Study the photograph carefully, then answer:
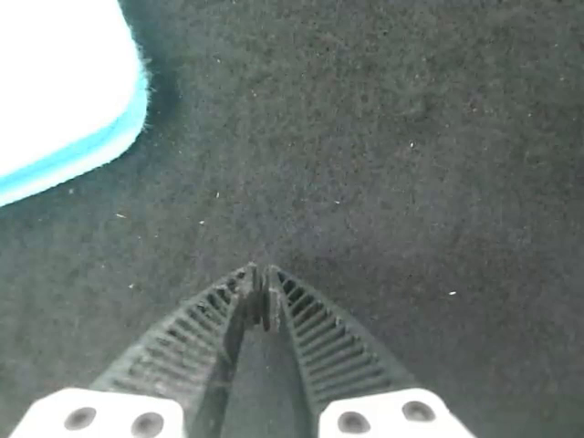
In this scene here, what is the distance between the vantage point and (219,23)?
14.9cm

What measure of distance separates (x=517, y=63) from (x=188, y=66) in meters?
0.12

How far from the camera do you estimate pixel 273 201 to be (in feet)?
0.48

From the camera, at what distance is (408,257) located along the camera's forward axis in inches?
5.66

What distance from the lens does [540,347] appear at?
140 mm

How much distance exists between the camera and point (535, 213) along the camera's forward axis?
0.467 ft

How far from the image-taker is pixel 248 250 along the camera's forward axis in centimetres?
14.6

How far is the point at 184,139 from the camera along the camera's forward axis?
15.0 centimetres

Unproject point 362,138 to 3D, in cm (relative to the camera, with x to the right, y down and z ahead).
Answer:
(2.7, -2.7, 14.7)

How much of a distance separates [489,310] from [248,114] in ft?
0.35

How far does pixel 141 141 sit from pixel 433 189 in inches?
4.15

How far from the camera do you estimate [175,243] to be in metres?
0.15

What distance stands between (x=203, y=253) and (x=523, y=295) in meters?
0.11

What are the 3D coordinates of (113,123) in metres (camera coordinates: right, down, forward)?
(-0.062, -0.033, 0.148)

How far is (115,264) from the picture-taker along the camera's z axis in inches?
5.84

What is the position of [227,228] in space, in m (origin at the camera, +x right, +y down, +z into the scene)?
(-0.021, 0.005, 0.147)

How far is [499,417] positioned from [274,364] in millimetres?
78

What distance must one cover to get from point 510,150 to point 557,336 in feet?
0.21
